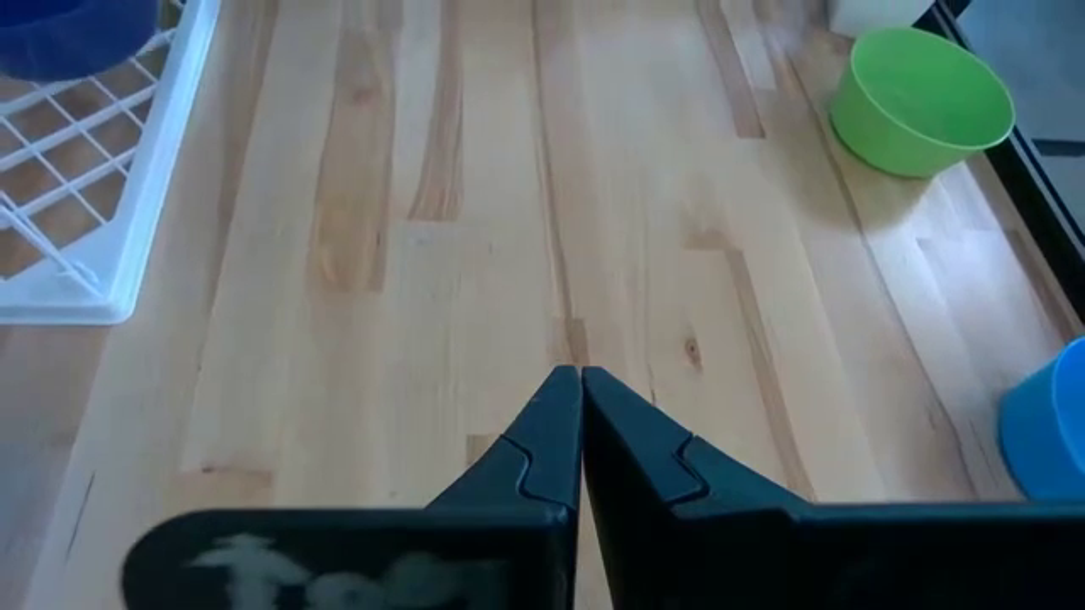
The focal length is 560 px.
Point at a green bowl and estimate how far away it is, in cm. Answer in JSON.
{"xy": [921, 110], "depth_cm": 42.7}
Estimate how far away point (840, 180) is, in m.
0.391
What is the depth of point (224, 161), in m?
0.327
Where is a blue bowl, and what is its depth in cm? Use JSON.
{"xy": [70, 39], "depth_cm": 27.7}
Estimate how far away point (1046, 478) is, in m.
0.282
